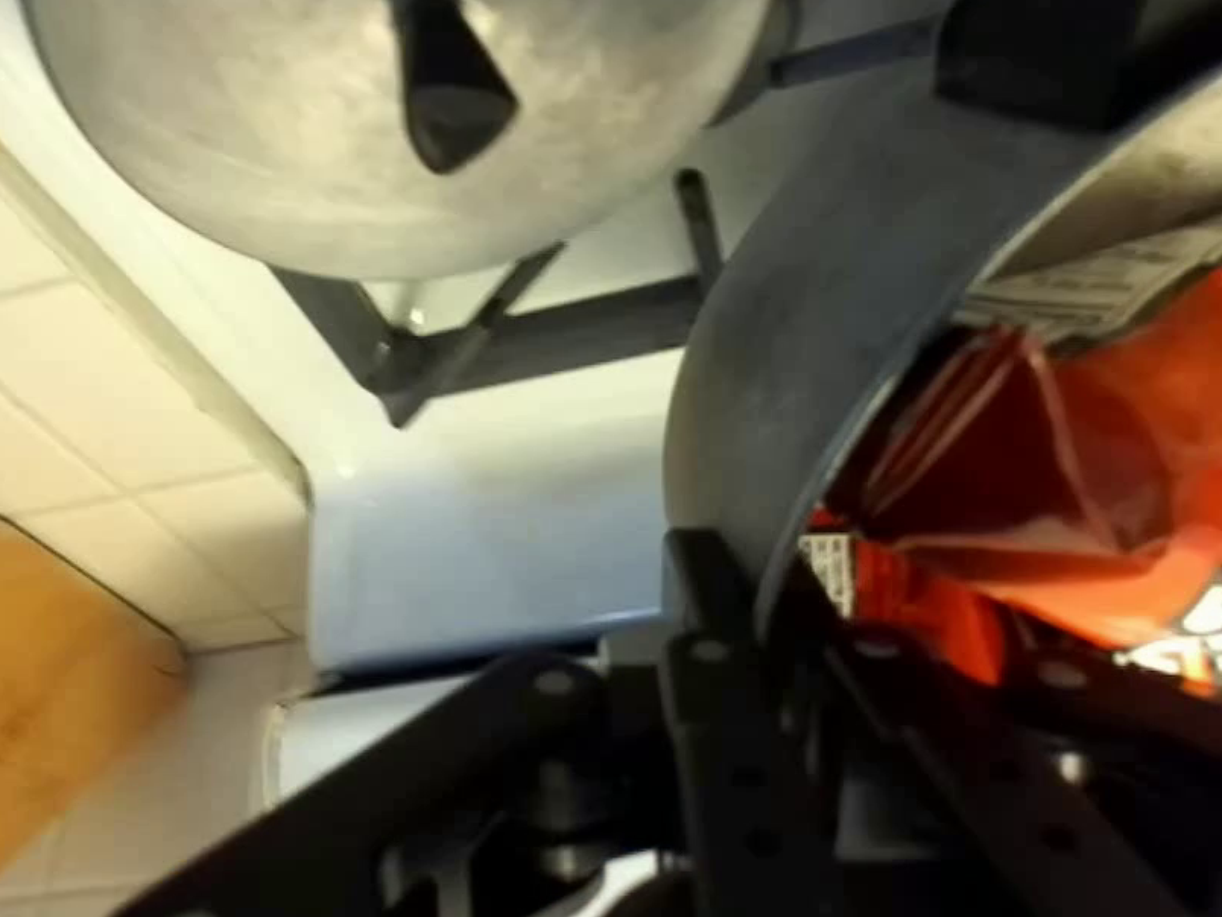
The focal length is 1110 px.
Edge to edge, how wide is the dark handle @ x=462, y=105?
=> Approximately 1.9 cm.
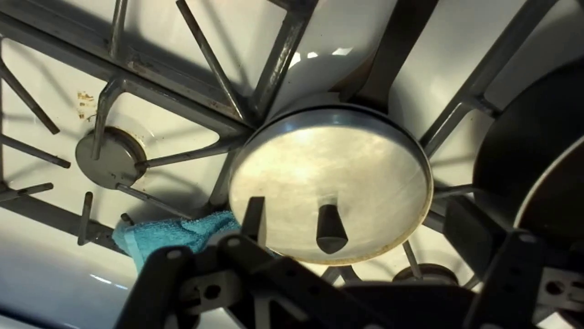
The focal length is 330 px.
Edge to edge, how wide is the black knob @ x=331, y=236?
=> Approximately 1.9 cm.
